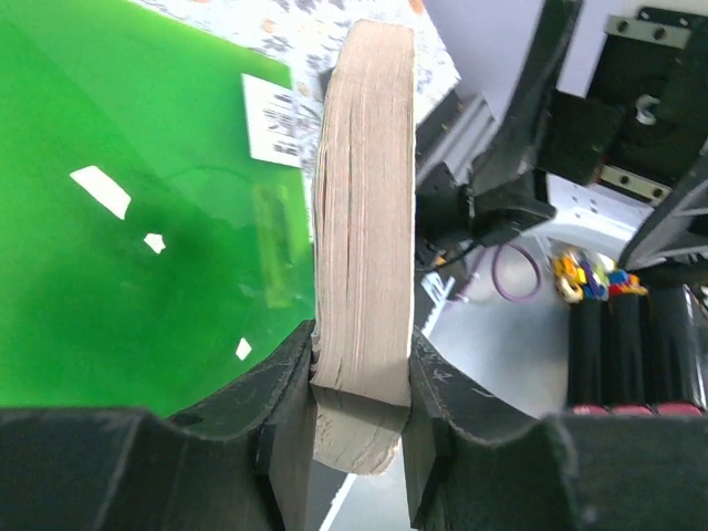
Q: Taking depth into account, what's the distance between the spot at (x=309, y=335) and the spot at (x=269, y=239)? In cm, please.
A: 26.2
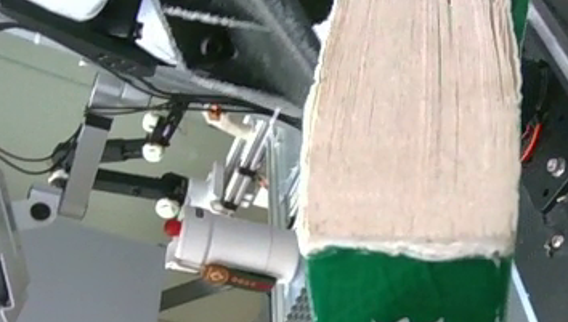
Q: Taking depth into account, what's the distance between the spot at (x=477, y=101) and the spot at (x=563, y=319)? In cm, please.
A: 39.1
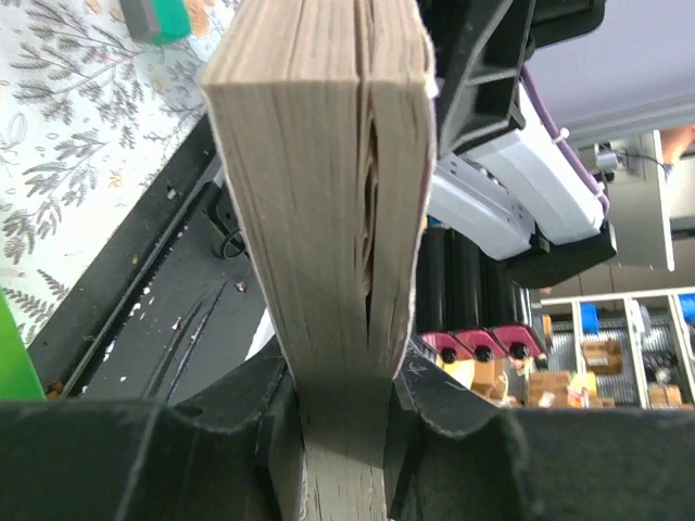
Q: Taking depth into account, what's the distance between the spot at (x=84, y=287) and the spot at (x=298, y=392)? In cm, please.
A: 26.8
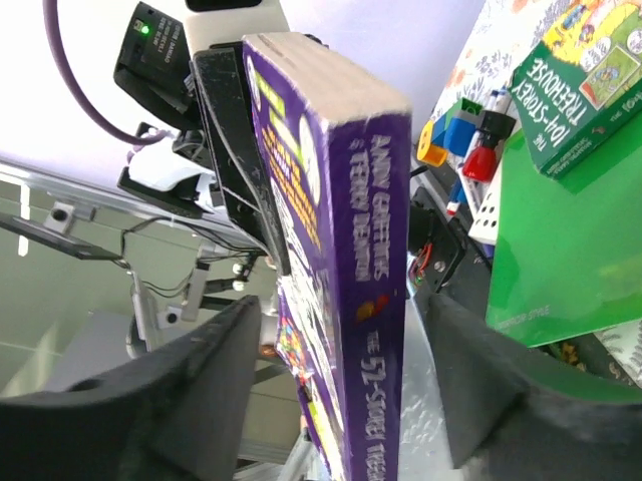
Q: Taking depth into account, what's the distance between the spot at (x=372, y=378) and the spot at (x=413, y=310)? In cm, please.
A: 46.1
